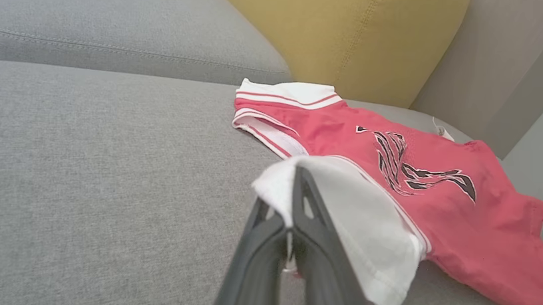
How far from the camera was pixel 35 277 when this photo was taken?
0.529 feet

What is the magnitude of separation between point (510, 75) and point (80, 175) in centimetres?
78.9

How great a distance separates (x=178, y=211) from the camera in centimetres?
21.9

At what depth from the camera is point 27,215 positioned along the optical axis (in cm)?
18.4

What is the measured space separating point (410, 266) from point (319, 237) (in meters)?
0.10

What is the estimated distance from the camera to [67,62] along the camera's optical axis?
0.47 meters

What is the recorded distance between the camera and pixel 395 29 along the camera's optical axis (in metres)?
0.63

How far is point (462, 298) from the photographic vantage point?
0.811 feet

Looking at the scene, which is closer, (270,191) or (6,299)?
(270,191)

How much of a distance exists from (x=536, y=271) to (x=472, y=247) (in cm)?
9.9

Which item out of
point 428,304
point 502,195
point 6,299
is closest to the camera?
point 6,299

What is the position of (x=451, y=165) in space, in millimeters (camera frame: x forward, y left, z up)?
(401, -229, -16)

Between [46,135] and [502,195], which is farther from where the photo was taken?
[502,195]

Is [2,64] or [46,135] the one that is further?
[2,64]

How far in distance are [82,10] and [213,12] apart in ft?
0.97

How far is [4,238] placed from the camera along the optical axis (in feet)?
0.56

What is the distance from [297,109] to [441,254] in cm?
21.9

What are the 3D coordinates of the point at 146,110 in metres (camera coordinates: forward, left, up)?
(0.306, 0.116, 0.039)

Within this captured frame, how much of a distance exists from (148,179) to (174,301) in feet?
0.30

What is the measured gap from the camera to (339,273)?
0.07 metres

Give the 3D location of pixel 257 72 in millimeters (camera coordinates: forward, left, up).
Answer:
(634, 26, 157)

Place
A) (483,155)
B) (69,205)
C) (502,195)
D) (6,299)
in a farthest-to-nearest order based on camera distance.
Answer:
1. (483,155)
2. (502,195)
3. (69,205)
4. (6,299)

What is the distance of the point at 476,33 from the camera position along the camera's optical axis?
711 millimetres
